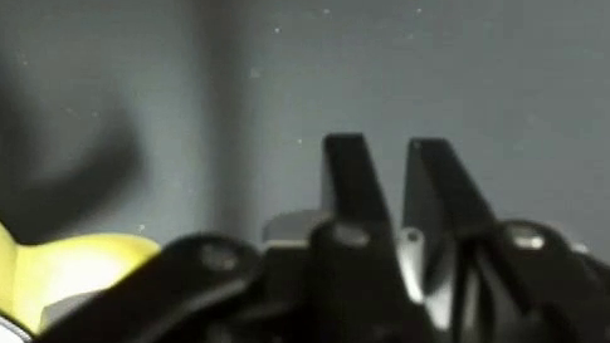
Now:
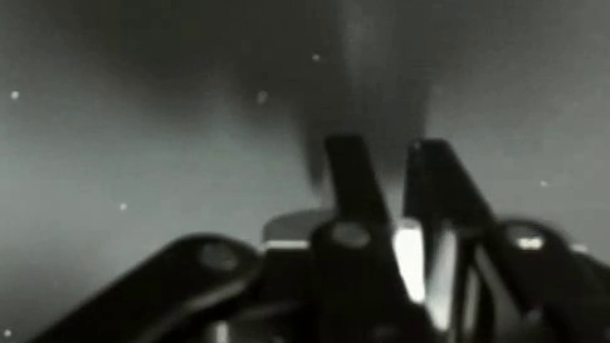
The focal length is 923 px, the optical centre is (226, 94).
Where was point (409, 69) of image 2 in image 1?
out of view
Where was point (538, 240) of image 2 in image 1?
on the gripper
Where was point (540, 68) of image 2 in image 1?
out of view
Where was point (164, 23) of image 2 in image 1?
out of view
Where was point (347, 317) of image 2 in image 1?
on the gripper
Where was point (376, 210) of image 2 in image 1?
on the gripper
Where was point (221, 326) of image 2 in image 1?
on the gripper
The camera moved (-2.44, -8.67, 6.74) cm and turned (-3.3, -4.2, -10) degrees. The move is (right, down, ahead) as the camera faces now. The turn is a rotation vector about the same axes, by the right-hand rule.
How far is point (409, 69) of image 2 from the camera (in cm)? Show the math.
In image 1: out of view, so can't triangulate
Depth ≈ 17.8 cm
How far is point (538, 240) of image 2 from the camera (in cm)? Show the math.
In image 1: it moves with the camera, so can't triangulate
Depth ≈ 12.7 cm
